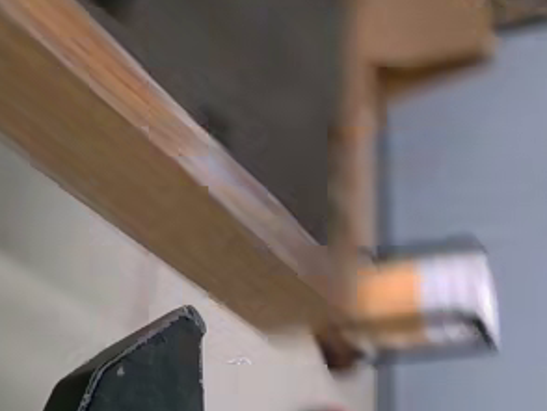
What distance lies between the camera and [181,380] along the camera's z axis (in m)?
0.104

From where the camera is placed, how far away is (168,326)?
0.371 ft

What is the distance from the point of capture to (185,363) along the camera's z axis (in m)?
0.110

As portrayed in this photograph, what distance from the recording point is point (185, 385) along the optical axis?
0.104m
